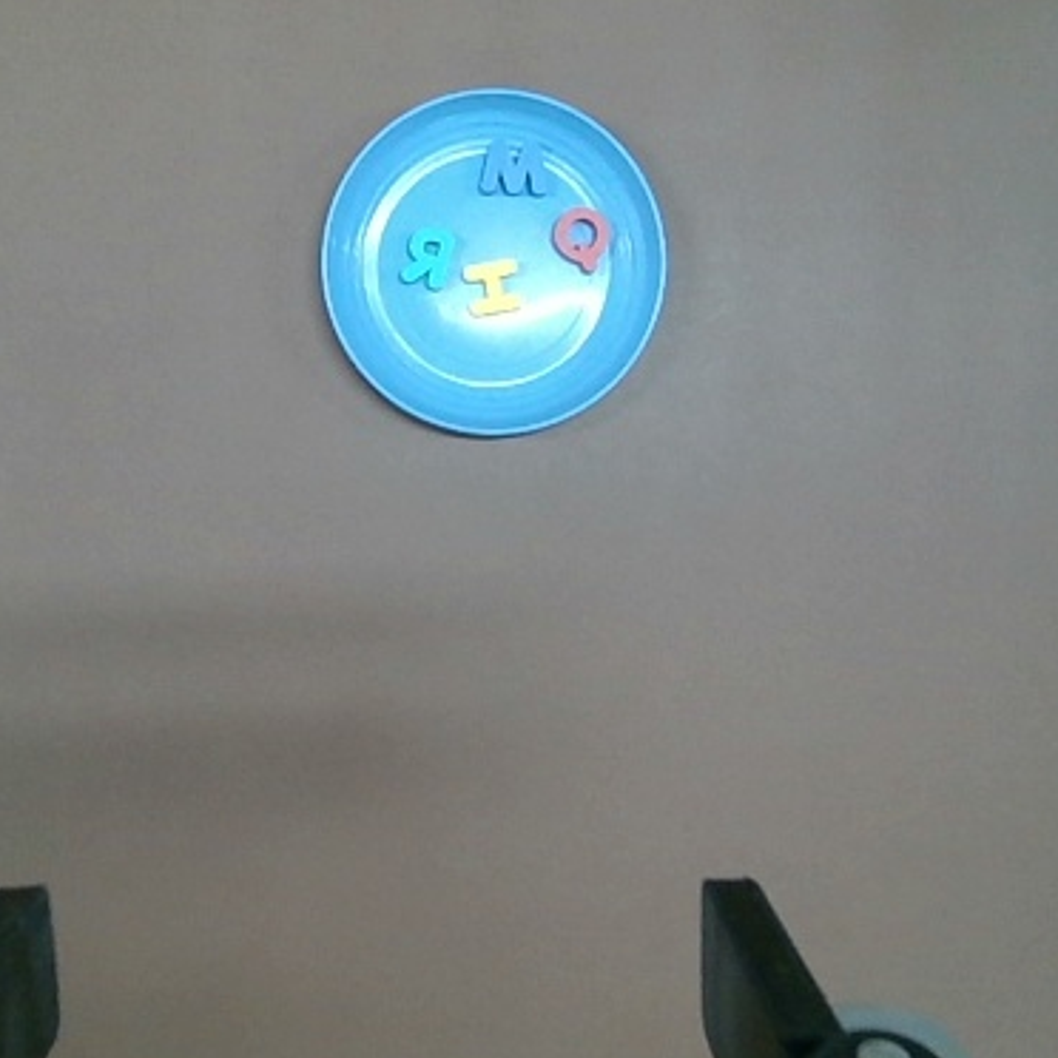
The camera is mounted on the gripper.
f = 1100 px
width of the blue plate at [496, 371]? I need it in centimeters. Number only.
19.9
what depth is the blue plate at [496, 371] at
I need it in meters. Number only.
0.650
